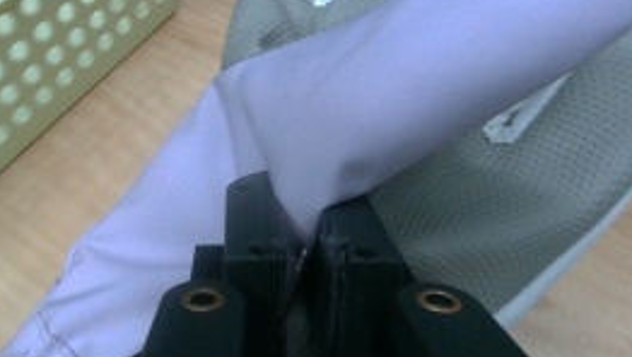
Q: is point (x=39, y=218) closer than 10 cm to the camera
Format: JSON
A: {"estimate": false}
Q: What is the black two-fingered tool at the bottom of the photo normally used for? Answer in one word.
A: Gripping
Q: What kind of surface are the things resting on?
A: A light wood-look surface
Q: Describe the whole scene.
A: A black gripper is pinching a piece of smooth lavender fabric. Behind it is a grey, mesh-textured item with a pale edge, resting on a light wood-look surface. Part of a yellowish-green object with rows of round holes shows in the top left corner.
